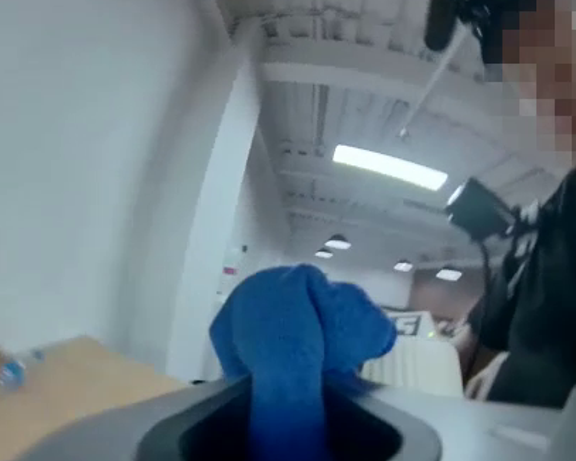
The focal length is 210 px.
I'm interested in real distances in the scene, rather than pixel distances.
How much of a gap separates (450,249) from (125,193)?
5.483 metres

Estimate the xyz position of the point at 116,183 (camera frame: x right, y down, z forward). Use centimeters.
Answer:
(-68.4, -22.0, 72.2)

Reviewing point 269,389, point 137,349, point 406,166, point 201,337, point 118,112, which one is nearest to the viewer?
point 269,389

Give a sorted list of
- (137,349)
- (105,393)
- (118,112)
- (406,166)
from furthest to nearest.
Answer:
1. (406,166)
2. (137,349)
3. (118,112)
4. (105,393)

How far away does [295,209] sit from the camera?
13.792 ft

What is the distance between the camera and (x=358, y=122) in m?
2.268

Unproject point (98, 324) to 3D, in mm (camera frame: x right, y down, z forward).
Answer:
(-818, 372, 653)

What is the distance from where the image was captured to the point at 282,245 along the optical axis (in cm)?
418.2

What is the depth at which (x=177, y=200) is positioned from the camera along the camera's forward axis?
3.257ft

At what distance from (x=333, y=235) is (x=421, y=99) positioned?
303.4 centimetres

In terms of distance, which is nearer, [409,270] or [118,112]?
[118,112]

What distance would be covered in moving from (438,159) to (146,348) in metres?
3.400

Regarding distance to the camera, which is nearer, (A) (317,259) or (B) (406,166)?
(B) (406,166)

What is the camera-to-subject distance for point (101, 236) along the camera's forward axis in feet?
2.214

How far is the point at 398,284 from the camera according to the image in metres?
4.026

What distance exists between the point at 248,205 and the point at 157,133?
1.621 meters

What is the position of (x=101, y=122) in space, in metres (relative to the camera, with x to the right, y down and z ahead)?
(-0.659, -0.428, 0.594)

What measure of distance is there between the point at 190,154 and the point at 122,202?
16.81 inches

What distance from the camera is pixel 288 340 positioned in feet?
0.311

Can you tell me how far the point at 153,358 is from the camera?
83.2 cm

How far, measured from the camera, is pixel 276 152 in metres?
2.999

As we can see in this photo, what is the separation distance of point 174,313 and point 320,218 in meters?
3.658

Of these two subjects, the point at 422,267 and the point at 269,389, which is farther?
the point at 422,267
